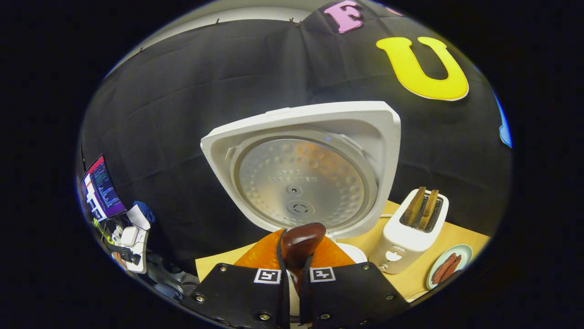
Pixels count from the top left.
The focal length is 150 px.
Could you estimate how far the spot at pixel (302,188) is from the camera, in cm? approximately 16.0 centimetres
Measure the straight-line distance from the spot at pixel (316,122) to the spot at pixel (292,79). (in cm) approximately 73.7 centimetres
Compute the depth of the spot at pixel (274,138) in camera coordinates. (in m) approximately 0.132 metres
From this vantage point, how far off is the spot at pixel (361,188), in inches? approximately 5.4 inches
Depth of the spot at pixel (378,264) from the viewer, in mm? approximately 211 millimetres
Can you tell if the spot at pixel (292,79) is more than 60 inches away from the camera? no
